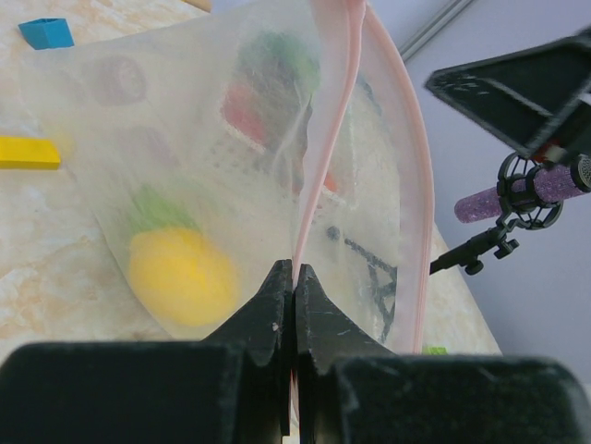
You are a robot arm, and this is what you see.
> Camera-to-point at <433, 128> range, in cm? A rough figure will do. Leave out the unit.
92
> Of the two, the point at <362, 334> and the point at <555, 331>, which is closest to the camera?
point at <362, 334>
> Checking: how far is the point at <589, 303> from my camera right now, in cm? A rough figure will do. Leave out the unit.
70
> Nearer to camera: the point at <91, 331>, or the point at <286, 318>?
point at <286, 318>
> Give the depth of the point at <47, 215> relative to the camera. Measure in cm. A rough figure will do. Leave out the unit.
33
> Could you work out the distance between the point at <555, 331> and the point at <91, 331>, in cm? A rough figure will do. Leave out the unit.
78
